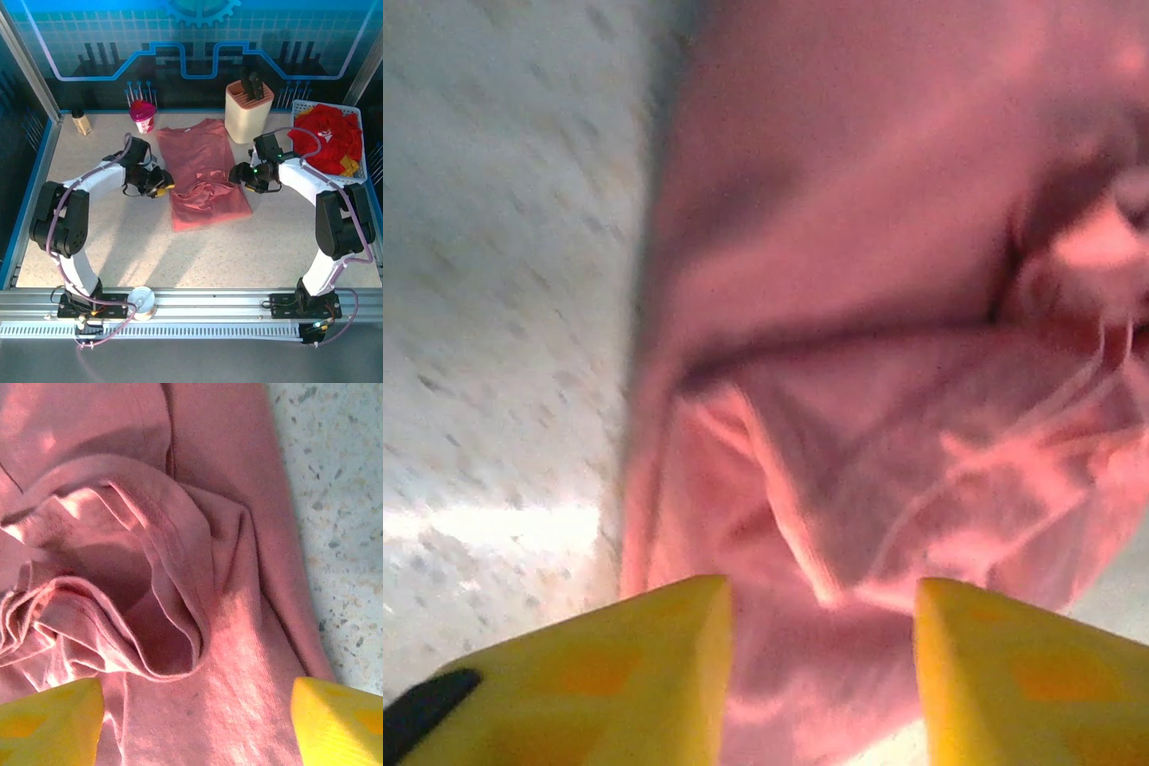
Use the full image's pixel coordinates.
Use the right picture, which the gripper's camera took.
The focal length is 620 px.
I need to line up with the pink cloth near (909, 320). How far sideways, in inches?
0.9 in to the right

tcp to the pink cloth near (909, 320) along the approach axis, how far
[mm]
87 mm

